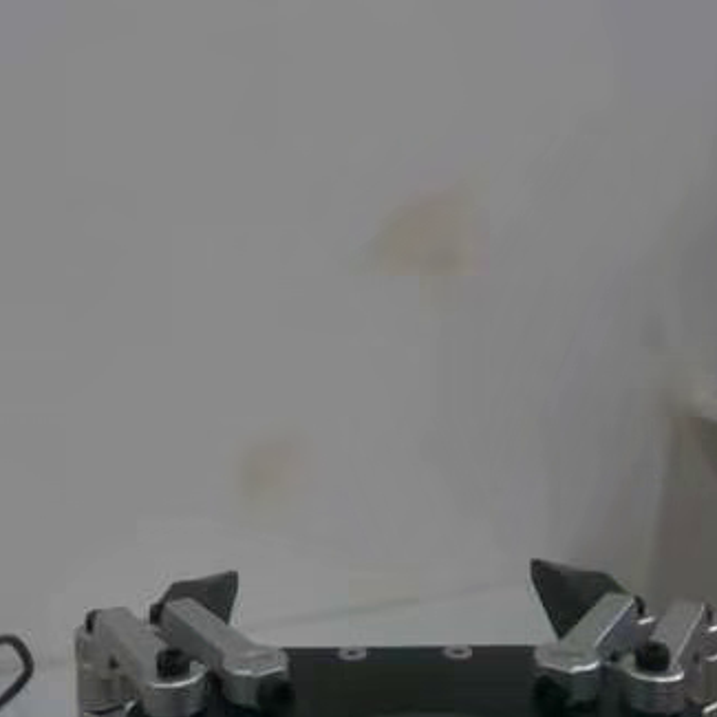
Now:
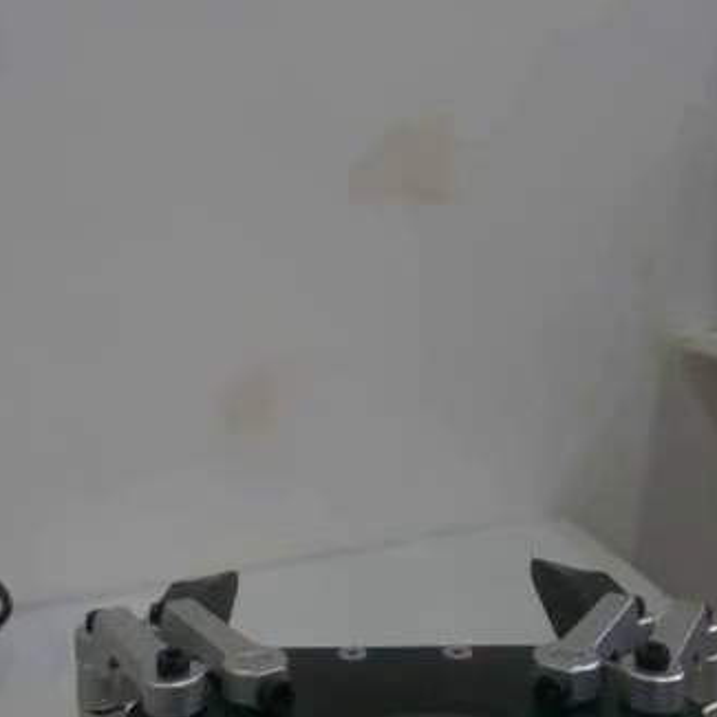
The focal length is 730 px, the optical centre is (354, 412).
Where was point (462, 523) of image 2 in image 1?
[473, 585]
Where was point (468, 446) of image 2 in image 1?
[480, 509]
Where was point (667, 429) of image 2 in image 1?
[678, 492]
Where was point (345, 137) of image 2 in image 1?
[360, 214]
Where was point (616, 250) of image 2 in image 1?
[625, 318]
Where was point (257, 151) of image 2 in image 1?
[275, 227]
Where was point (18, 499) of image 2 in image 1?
[41, 559]
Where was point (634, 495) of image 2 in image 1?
[645, 557]
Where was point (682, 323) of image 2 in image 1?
[691, 388]
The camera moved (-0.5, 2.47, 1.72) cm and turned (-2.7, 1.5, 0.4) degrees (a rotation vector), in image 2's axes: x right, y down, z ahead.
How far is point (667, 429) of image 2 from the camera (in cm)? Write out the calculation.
Same point in image 1: (678, 492)
Lens distortion: small
Corrected for the turn = (678, 492) rotated by (2.7, -1.5, -0.4) degrees = (655, 454)
Parallax in y = 454 - 429 = 25 px
Pixels from centre = 454 - 412 = 42 px
Depth = (focal length * move down - pixels from centre * move ahead) / parallax = (730 * 2.47 - 42 * 1.72) / 25 = (1803.1 - 72.24) / 25 = 1730.86 / 25 = 69.2 cm
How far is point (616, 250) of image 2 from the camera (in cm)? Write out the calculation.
Same point in image 1: (625, 318)
Lens distortion: small
Corrected for the turn = (625, 318) rotated by (2.7, -1.5, -0.4) degrees = (605, 282)
Parallax in y = 282 - 250 = 32 px
Pixels from centre = 282 - 412 = -130 px
Depth = (focal length * move down - pixels from centre * move ahead) / parallax = (730 * 2.47 - (-130) * 1.72) / 32 = (1803.1 - (-223.6)) / 32 = 2026.7 / 32 = 63.3 cm
